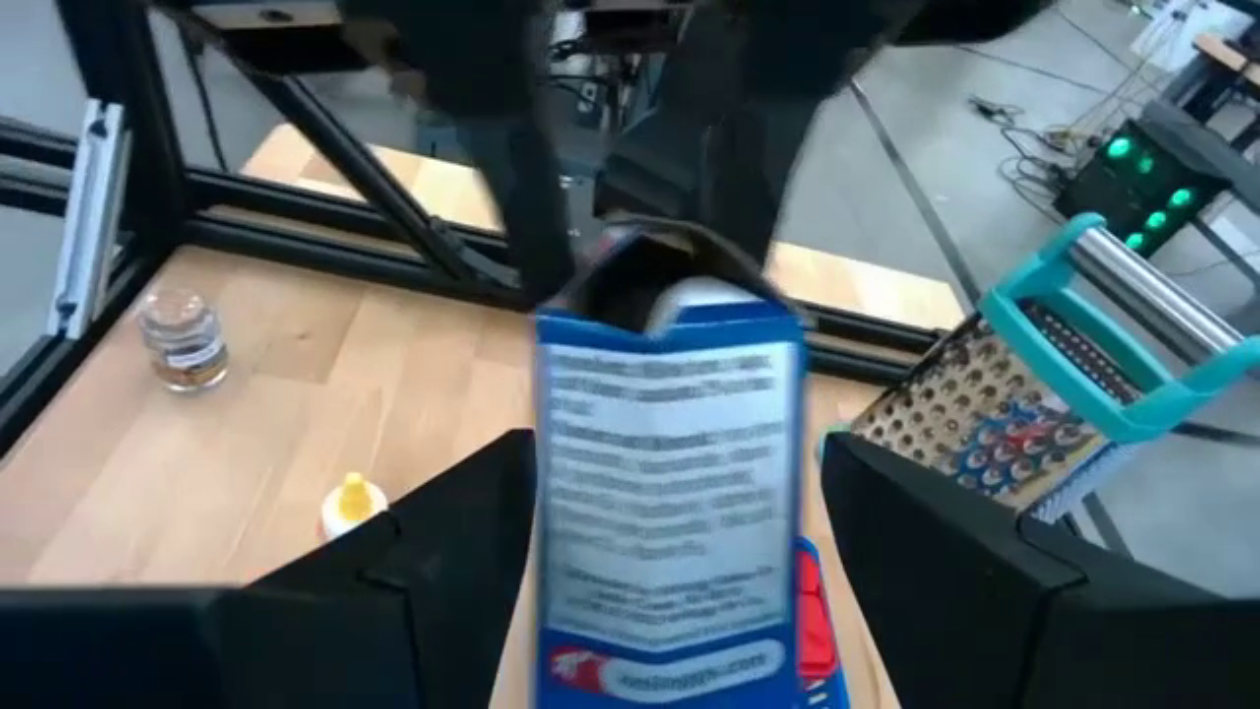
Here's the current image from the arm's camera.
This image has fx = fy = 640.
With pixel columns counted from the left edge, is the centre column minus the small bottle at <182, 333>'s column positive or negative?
Positive

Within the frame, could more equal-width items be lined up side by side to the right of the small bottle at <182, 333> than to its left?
Yes

